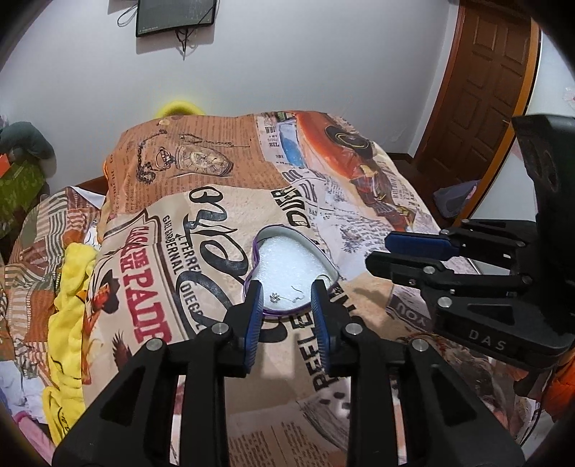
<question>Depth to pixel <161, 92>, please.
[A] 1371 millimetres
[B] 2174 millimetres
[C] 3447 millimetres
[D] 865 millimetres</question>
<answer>D</answer>
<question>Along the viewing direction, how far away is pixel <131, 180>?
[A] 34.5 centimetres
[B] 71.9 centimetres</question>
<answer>A</answer>
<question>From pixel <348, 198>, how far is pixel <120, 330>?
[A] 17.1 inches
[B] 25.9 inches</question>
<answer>A</answer>
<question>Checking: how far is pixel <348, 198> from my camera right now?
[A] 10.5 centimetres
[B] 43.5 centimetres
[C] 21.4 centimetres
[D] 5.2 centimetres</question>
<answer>B</answer>
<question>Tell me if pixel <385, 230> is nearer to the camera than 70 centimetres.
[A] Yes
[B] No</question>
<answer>A</answer>
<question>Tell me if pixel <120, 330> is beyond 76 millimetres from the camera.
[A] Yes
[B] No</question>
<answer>A</answer>
